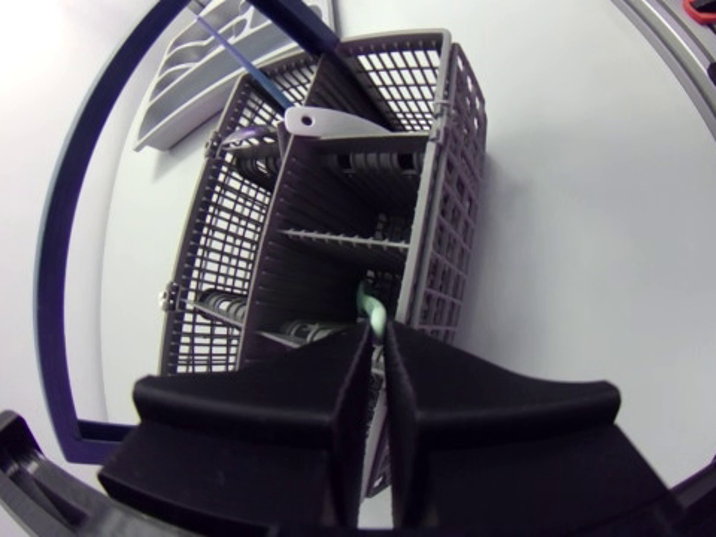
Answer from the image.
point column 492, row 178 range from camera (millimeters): 225
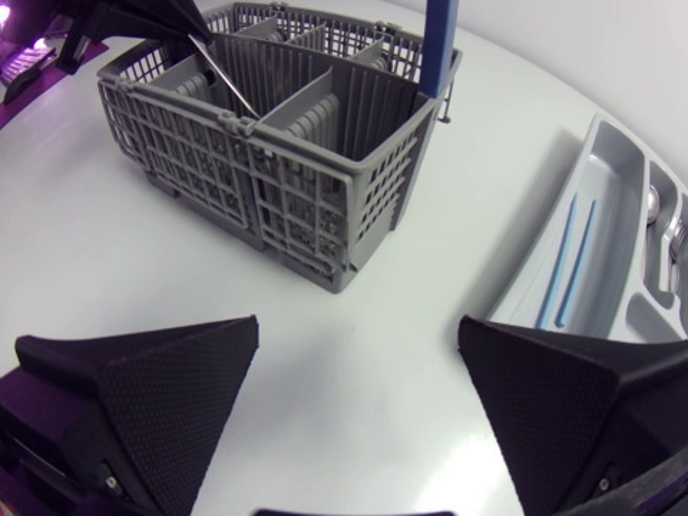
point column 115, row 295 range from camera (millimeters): 201
